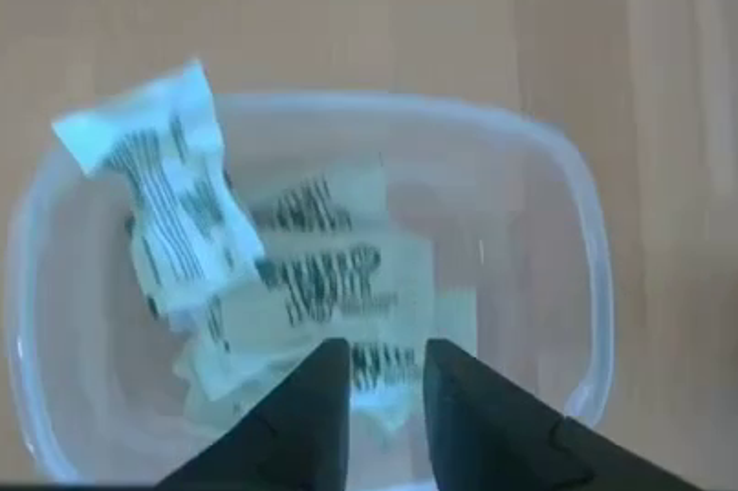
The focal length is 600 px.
the packet-filled tub at (577, 222) horizontal side vs hand - Right
fingertip plane to the packet-filled tub at (577, 222) - 110 millimetres
